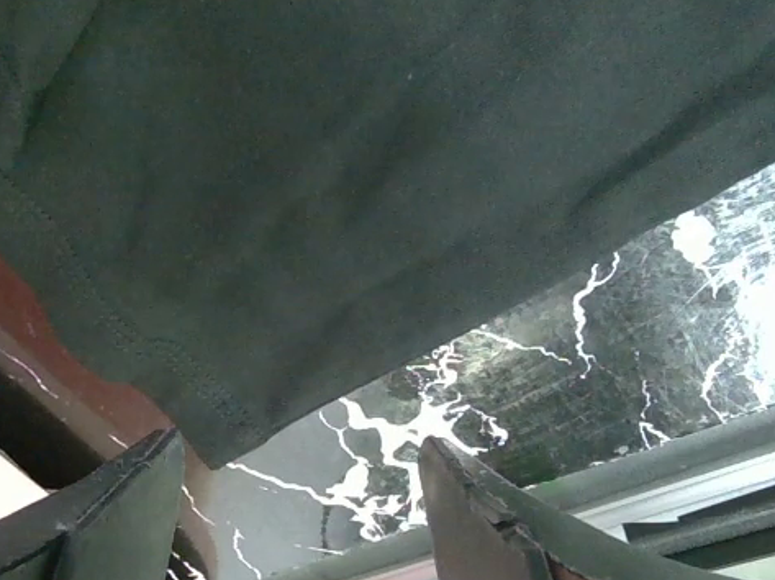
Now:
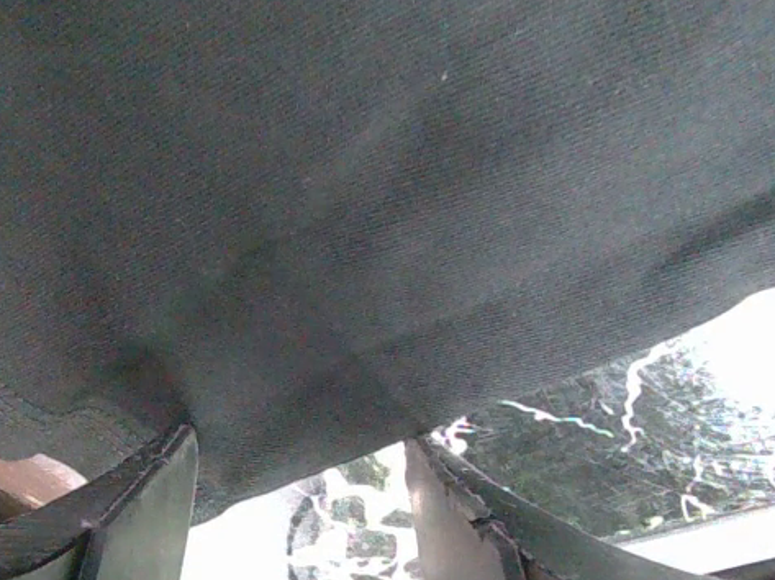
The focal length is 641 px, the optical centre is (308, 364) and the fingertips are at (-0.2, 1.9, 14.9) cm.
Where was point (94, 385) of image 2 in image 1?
[175, 319]
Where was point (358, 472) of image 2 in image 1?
[373, 405]
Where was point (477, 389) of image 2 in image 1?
[457, 314]
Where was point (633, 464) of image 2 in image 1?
[592, 391]
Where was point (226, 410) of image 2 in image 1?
[270, 342]
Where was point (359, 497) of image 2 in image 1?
[376, 429]
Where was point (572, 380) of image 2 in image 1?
[530, 309]
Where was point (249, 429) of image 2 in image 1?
[287, 359]
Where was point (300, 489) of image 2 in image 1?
[328, 422]
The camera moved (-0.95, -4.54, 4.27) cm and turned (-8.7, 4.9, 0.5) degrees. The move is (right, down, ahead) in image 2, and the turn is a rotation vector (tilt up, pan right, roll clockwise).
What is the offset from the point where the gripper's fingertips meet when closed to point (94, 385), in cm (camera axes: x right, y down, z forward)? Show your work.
Match in image 1: (175, 319)
Lens distortion: small
Corrected for the turn = (175, 319) rotated by (8.7, -4.9, -0.5) degrees = (112, 219)
Shift in y = 219 - 385 = -166 px
Pixels from centre = 219 - 364 = -145 px
Depth = (focal length * move down - pixels from centre * move ahead) / shift = (641 * (-4.54) - (-145) * 4.27) / (-166) = (-2910.14 - (-619.15)) / (-166) = -2290.99 / (-166) = 13.8 cm
Right of the camera = (x - centre x) * depth / focal length = (94 - 308) * 13.8 / 641 = -4.6 cm
Down from the camera = (y - centre y) * depth / focal length = (385 - 364) * 13.8 / 641 = 0.5 cm
Offset = (right, down, depth) - fingertips = (-4.6, 0.5, 13.8) - (-0.2, 1.9, 14.9) = (-4.4, -1.4, -1.1) cm
Between the fingers? maybe
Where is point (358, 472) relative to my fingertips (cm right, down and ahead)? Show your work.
Match in image 1: (373, 405)
Lens distortion: small
Corrected for the turn = (373, 405) rotated by (8.7, -4.9, -0.5) degrees = (318, 307)
Shift in y = 307 - 472 = -165 px
Pixels from centre = 307 - 364 = -57 px
Depth = (focal length * move down - pixels from centre * move ahead) / shift = (641 * (-4.54) - (-57) * 4.27) / (-165) = (-2910.14 - (-243.39)) / (-165) = -2666.75 / (-165) = 16.2 cm
Right of the camera = (x - centre x) * depth / focal length = (358 - 308) * 16.2 / 641 = 1.3 cm
Down from the camera = (y - centre y) * depth / focal length = (472 - 364) * 16.2 / 641 = 2.7 cm
Offset = (right, down, depth) - fingertips = (1.3, 2.7, 16.2) - (-0.2, 1.9, 14.9) = (1.5, 0.8, 1.3) cm
Between the fingers? maybe
